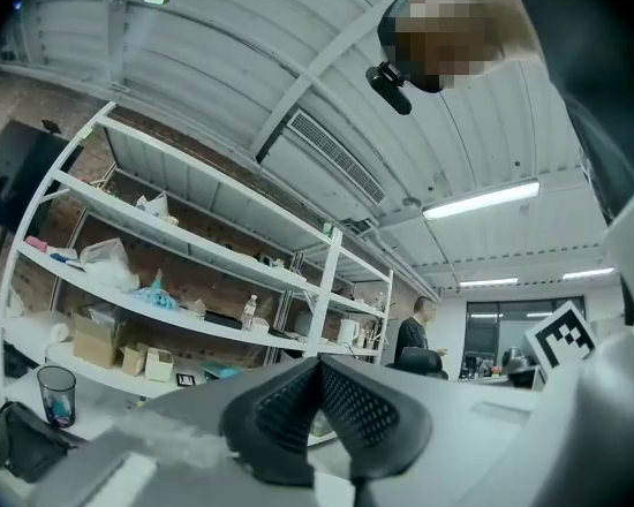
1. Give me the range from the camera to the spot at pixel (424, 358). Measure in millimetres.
Close to 995 millimetres.
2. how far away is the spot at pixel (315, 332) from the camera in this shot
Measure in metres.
Close to 1.136 metres.
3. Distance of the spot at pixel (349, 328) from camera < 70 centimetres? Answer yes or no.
No.
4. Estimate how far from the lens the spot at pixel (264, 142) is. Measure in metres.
Approximately 1.485 metres.
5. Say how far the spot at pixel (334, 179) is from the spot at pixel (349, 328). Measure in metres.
I'd say 1.420 metres.
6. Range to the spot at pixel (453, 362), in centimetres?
That's 298.3 centimetres.
